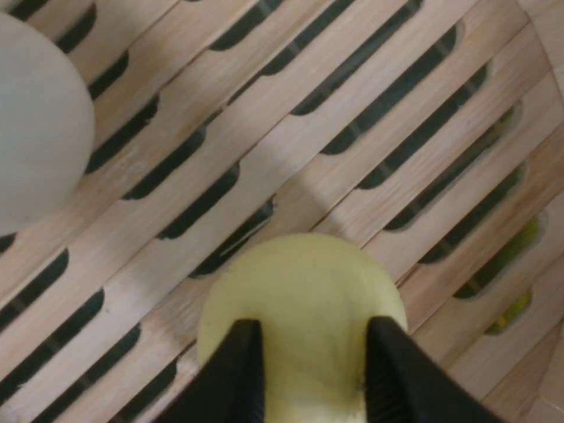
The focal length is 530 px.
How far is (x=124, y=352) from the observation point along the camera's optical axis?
0.15 meters

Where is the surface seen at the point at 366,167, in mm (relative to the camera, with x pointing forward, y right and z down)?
(159, 25, -13)

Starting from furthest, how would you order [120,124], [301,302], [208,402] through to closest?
1. [120,124]
2. [301,302]
3. [208,402]

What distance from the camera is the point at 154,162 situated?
14.6cm

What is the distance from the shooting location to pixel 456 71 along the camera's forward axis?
0.525 ft

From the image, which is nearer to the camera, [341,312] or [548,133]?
[341,312]

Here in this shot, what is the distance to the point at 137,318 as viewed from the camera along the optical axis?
15.2cm

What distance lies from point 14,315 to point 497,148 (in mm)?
146

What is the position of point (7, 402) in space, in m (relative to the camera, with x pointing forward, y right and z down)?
(0.146, -0.075, 0.052)

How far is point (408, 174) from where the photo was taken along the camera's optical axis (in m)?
0.16

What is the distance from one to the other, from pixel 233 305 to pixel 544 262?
91 mm

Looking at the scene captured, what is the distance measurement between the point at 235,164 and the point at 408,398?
89 mm

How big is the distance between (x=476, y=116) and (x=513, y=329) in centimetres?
6.3

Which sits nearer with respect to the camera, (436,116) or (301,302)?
(301,302)

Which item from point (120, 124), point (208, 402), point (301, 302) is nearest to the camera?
point (208, 402)

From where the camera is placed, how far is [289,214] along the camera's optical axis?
155 millimetres

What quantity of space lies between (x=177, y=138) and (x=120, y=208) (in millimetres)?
26

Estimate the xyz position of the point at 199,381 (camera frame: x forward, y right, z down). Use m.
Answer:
(0.088, -0.014, 0.028)

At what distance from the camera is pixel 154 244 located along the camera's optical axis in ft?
0.50

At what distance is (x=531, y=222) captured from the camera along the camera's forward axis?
0.16 meters

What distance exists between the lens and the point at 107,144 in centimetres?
14.7

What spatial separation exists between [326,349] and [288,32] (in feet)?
0.30

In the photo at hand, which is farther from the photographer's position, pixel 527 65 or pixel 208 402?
pixel 527 65
